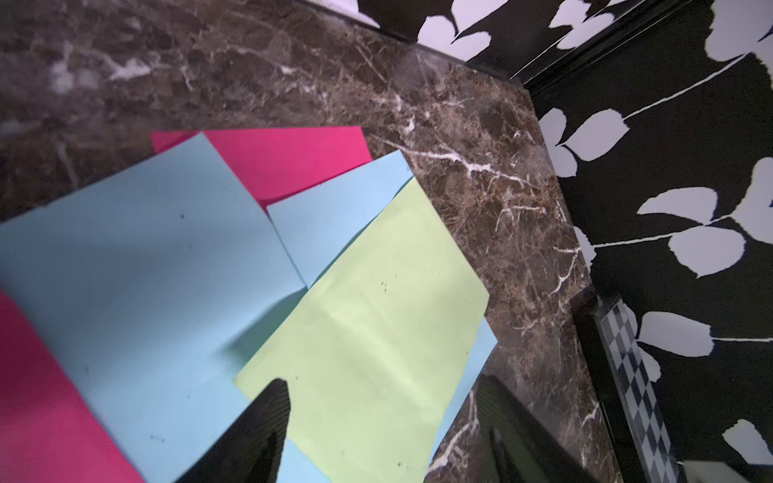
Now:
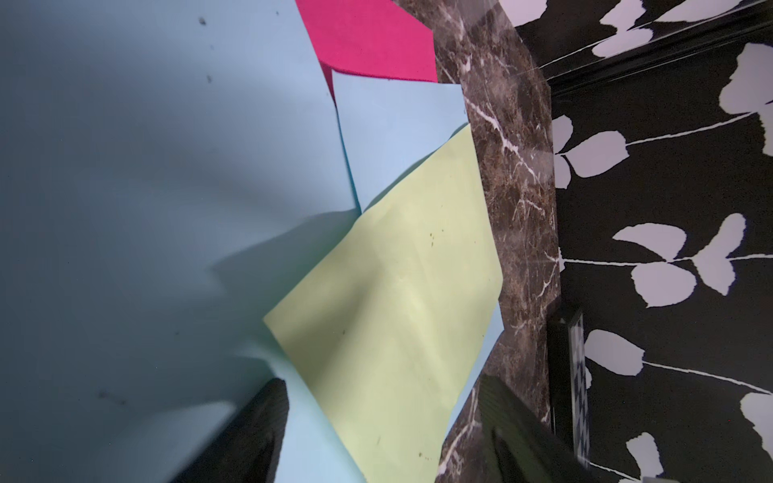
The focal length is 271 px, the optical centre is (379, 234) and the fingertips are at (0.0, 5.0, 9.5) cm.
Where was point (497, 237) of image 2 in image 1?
[476, 252]
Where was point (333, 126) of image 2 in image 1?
[275, 240]
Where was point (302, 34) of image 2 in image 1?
[241, 190]
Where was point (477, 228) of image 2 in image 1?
[440, 259]
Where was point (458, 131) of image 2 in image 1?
[402, 188]
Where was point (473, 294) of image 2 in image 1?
[445, 319]
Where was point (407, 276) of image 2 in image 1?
[362, 323]
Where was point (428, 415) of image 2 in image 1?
[406, 431]
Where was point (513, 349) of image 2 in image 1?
[522, 350]
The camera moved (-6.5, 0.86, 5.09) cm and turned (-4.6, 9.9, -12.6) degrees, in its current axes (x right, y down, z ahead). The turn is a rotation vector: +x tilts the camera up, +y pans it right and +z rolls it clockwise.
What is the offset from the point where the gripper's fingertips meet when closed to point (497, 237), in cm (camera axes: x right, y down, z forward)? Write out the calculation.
Match in image 1: (476, 252)
Lens distortion: small
Without the rotation = (476, 252) rotated by (4.6, -9.9, 12.6) degrees = (422, 245)
Shift in x = 422 - 497 = -75 px
Pixels from centre = 422 - 379 = 43 px
Depth = (focal length · move right - pixels from centre · move ahead) / shift = (271 · (-6.5) - 43 · 5.09) / (-75) = (-1761.5 - 218.87) / (-75) = -1980.37 / (-75) = 26.4 cm
Right of the camera = (x - centre x) · depth / focal length = (497 - 379) · 26.4 / 271 = 11.5 cm
Down from the camera = (y - centre y) · depth / focal length = (237 - 234) · 26.4 / 271 = 0.3 cm
Offset = (right, down, depth) - fingertips = (11.5, 0.3, 26.4) - (0.0, 5.0, 9.5) = (11.5, -4.7, 16.9) cm
Between the fingers? no
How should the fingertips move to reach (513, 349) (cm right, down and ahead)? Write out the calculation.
Match in image 1: (522, 350)
Lens distortion: small
Without the rotation = (522, 350) rotated by (4.6, -9.9, 12.6) degrees = (440, 340)
Shift in x = 440 - 513 = -73 px
Pixels from centre = 440 - 379 = 61 px
Depth = (focal length · move right - pixels from centre · move ahead) / shift = (271 · (-6.5) - 61 · 5.09) / (-73) = (-1761.5 - 310.49) / (-73) = -2071.99 / (-73) = 28.4 cm
Right of the camera ≈ 14.1 cm
Down from the camera ≈ 11.4 cm
Offset = (right, down, depth) - fingertips = (14.1, 11.4, 28.4) - (0.0, 5.0, 9.5) = (14.1, 6.4, 18.9) cm
Between the fingers? no
